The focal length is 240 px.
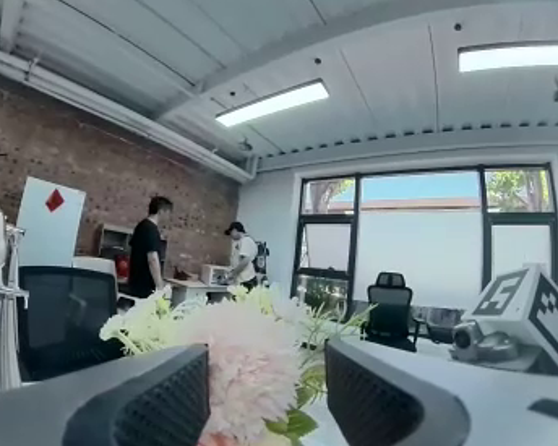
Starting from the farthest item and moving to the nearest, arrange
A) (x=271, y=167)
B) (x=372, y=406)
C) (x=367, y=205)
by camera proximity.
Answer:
(x=271, y=167) → (x=367, y=205) → (x=372, y=406)

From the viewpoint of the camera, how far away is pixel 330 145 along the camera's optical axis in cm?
338.6

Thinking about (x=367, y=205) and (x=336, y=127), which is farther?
(x=367, y=205)

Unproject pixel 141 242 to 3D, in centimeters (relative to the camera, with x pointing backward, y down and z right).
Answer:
(-202.9, 18.0, -124.2)

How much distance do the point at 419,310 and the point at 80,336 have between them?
3304 millimetres

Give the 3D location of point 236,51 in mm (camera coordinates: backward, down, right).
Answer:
(-1847, -1503, -361)

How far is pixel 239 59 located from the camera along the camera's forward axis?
195.1 cm

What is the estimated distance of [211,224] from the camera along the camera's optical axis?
3802 mm

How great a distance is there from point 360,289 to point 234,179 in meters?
2.71

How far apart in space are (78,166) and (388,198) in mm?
3832

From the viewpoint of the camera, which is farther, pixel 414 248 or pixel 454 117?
pixel 414 248

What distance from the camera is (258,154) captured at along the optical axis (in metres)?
3.95

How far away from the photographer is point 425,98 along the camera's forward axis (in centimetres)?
209.2

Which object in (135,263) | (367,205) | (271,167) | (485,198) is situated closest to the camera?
(135,263)

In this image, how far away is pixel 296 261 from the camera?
368.6 centimetres

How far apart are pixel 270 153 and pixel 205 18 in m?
2.45

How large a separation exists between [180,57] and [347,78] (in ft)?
5.18

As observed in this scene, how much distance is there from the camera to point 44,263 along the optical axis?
1.50 meters

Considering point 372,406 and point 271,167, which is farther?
point 271,167

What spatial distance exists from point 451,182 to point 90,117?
4447 millimetres

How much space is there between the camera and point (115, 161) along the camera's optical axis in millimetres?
2509

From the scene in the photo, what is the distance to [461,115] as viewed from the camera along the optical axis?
221.4 centimetres

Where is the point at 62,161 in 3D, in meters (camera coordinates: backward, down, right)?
(-2.005, -0.652, -2.277)
